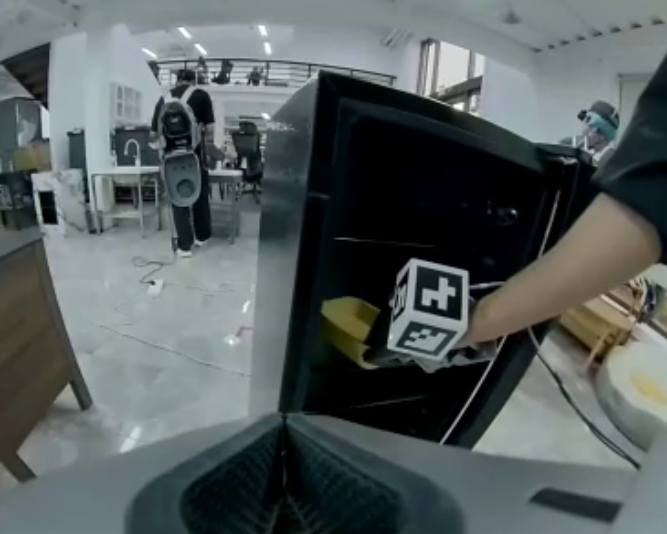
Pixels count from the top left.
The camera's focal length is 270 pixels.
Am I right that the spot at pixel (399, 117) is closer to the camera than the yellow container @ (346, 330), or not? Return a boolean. True
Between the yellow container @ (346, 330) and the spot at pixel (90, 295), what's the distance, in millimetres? Roughly 1993 millimetres.
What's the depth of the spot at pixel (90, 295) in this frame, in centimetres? Roughly 146.7 centimetres.
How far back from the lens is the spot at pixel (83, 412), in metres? Roughly 0.741 metres.
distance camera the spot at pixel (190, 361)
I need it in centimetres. Roughly 120.8 centimetres.
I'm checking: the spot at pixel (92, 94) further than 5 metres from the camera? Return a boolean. False
